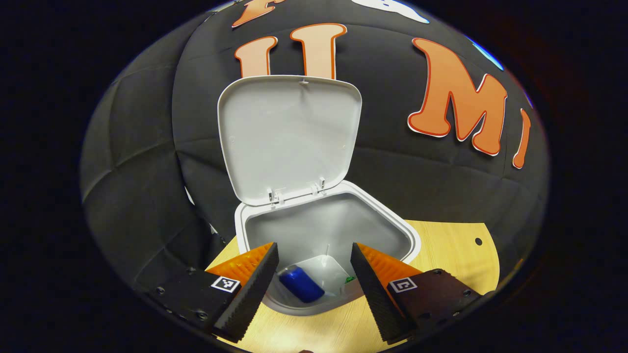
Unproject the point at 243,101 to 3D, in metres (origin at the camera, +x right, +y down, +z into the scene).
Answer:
(-0.082, -0.102, 0.148)

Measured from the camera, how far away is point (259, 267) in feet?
0.31

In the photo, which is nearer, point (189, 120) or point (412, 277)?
point (412, 277)

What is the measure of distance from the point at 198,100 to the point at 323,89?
21.10 inches

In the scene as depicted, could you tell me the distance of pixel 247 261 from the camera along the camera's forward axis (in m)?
0.10

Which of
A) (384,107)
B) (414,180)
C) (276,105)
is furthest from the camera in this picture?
(414,180)

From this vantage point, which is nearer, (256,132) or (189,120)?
(256,132)

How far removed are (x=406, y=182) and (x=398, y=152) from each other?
11.0cm

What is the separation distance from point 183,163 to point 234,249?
0.49 meters

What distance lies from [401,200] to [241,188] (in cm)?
45.5

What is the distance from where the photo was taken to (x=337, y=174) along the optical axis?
277 mm

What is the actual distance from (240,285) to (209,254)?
92.0 centimetres

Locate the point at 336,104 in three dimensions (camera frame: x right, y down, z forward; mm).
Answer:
(33, -121, 201)

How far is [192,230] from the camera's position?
0.59 m

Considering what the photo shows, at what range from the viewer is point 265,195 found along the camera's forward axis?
9.07 inches

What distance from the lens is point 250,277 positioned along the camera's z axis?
0.08m

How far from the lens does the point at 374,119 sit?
12.85 inches

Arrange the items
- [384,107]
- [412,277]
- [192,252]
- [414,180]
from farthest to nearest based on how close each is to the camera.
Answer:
[192,252] → [414,180] → [384,107] → [412,277]

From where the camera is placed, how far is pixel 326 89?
0.18m

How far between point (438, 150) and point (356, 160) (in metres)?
0.24

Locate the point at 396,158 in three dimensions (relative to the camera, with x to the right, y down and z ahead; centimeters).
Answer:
(21.7, -5.8, 36.4)

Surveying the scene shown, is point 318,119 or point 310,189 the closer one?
point 318,119

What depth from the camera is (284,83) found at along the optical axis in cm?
15.5
